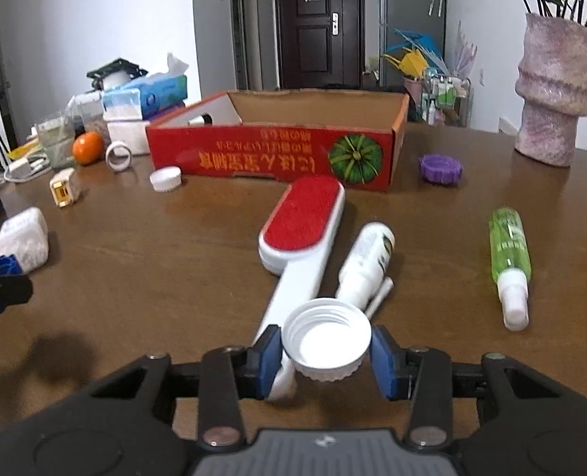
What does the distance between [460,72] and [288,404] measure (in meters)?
2.389

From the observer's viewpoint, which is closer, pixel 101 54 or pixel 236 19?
pixel 101 54

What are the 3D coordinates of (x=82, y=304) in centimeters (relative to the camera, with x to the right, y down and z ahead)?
(-18.2, 5.5, 25.8)

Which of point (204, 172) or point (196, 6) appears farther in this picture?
point (196, 6)

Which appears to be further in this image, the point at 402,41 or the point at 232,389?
the point at 402,41

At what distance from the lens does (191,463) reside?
49mm

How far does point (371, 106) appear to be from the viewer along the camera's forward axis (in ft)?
1.756

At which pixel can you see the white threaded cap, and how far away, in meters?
(328, 341), 0.140 meters

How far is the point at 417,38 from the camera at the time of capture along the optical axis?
2167 mm

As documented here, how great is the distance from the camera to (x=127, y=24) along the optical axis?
2.395 m

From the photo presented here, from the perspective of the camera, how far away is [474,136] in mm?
549

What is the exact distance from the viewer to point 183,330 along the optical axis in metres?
0.231

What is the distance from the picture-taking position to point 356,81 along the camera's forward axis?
4358 millimetres

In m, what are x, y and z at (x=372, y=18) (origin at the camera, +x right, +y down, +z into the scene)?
(0.947, -2.857, 3.829)

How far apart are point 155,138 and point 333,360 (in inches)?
16.22

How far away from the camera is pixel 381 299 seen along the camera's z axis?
23.3cm

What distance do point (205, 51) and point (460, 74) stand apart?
2052 mm

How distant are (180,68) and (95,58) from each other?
3.000m
